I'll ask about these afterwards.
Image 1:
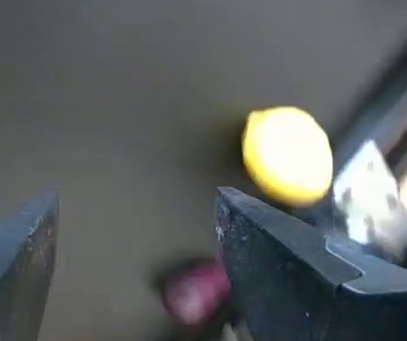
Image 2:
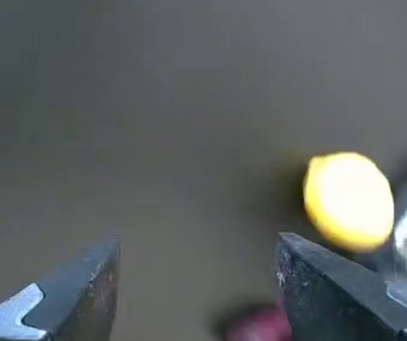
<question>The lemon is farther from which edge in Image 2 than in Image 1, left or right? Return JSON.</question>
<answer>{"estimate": "left"}</answer>
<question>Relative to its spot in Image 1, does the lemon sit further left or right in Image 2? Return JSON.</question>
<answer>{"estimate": "right"}</answer>
